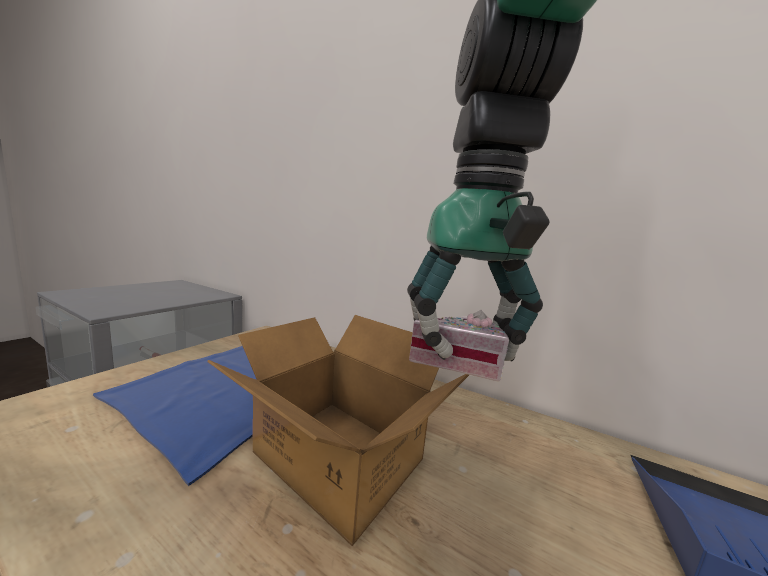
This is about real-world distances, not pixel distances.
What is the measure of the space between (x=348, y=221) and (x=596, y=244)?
1.791 ft

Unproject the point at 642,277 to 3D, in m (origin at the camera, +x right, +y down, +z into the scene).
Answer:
(0.444, -0.018, 0.479)

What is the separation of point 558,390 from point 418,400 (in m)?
0.355

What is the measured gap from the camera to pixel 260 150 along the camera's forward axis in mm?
868

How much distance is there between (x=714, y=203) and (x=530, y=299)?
0.431 meters

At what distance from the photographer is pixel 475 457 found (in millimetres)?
441

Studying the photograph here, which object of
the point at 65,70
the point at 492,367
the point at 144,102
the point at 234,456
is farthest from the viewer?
the point at 65,70

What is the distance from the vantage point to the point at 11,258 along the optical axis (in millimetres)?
2290

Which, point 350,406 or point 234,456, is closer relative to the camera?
point 234,456

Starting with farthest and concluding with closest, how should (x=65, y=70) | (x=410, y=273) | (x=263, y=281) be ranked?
(x=65, y=70), (x=263, y=281), (x=410, y=273)

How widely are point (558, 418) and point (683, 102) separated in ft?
1.898

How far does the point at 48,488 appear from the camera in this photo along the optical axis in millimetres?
333

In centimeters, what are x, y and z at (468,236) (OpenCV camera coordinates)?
(7.1, -4.3, 23.4)

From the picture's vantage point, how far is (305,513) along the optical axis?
13.01 inches

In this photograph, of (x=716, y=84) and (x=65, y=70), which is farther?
(x=65, y=70)

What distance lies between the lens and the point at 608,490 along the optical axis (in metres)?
0.401

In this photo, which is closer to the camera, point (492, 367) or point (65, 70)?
point (492, 367)

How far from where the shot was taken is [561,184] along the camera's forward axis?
51.7cm

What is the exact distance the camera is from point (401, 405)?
43.7 cm

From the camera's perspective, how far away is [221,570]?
0.269 metres

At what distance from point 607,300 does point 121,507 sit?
30.10 inches

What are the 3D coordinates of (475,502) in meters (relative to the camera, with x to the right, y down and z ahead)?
(0.119, 0.280, 0.364)

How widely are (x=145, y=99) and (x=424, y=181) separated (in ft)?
4.229
